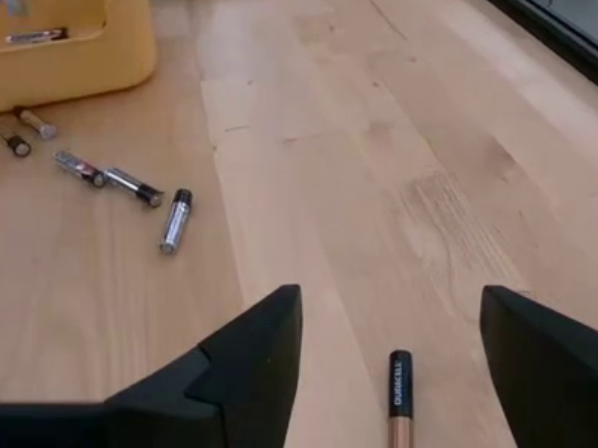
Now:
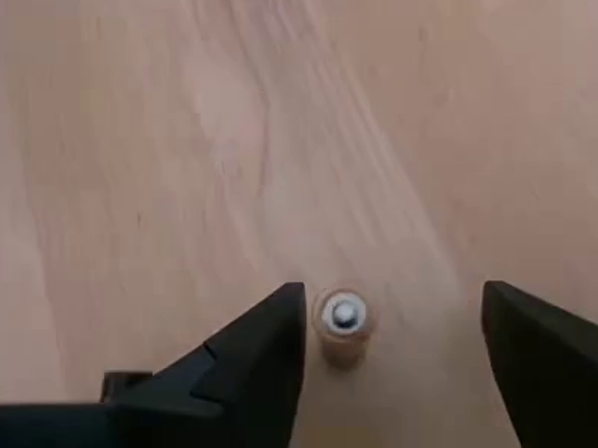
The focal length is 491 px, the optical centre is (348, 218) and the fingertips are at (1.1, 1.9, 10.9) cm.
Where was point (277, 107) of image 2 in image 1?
[452, 244]
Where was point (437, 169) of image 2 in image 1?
[538, 277]
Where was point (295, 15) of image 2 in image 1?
[454, 204]
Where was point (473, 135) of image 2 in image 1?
[555, 263]
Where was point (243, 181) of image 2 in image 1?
[440, 276]
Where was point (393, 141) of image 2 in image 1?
[513, 262]
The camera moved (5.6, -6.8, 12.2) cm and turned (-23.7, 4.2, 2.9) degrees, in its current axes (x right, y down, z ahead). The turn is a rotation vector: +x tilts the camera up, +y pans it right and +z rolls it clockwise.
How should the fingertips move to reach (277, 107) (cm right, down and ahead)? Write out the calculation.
Same point in image 1: (452, 244)
Lens distortion: small
With the camera's turn undone = (452, 244) rotated by (23.7, -4.2, -2.9) degrees = (416, 29)
Shift in x = 416 − 277 = 139 px
Pixels from centre = 416 − 348 = 68 px
Depth = (focal length × move right − pixels from centre × move ahead) ÷ shift = (491 × 5.6 − 68 × 12.2) ÷ 139 = (2749.6 − 829.6) ÷ 139 = 1920 ÷ 139 = 13.8 cm
Right of the camera = (x − centre x) × depth ÷ focal length = (277 − 348) × 13.8 ÷ 491 = -2.0 cm
Down from the camera = (y − centre y) × depth ÷ focal length = (107 − 218) × 13.8 ÷ 491 = -3.1 cm
From the fingertips = (right, down, depth) − fingertips = (-2.0, -3.1, 13.8) − (1.1, 1.9, 10.9) = (-3.1, -5.0, 2.9) cm
Between the fingers? no
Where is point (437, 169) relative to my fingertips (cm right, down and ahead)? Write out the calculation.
Same point in image 1: (538, 277)
Lens distortion: small
With the camera's turn undone = (538, 277) rotated by (23.7, -4.2, -2.9) degrees = (502, 61)
Shift in y = 61 − 169 = -108 px
Pixels from centre = 61 − 218 = -157 px
Depth = (focal length × move down − pixels from centre × move ahead) ÷ shift = (491 × (-6.8) − (-157) × 12.2) ÷ (-108) = (-3338.8 − (-1915.4)) ÷ (-108) = -1423.4 ÷ (-108) = 13.2 cm
Right of the camera = (x − centre x) × depth ÷ focal length = (437 − 348) × 13.2 ÷ 491 = 2.4 cm
Down from the camera = (y − centre y) × depth ÷ focal length = (169 − 218) × 13.2 ÷ 491 = -1.3 cm
From the fingertips = (right, down, depth) − fingertips = (2.4, -1.3, 13.2) − (1.1, 1.9, 10.9) = (1.3, -3.2, 2.3) cm
Between the fingers? no
